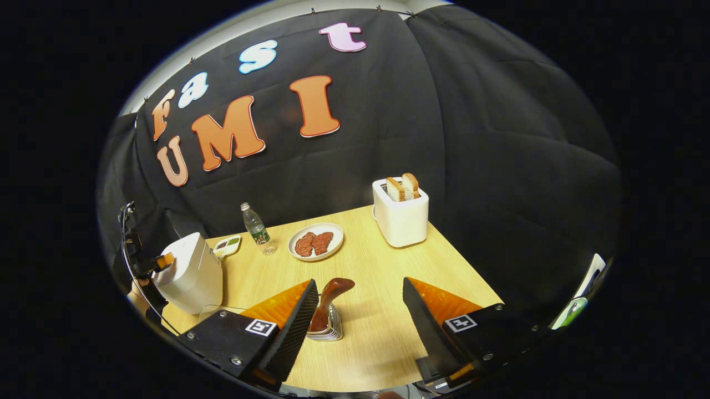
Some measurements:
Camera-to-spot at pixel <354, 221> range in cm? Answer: 68.1
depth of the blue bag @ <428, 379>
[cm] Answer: no blue bag in view
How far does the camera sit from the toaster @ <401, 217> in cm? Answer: 42.8
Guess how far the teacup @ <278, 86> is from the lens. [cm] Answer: no teacup in view
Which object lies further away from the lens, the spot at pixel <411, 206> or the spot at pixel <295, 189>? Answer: spot at pixel <295, 189>
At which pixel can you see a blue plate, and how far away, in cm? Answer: blue plate not found
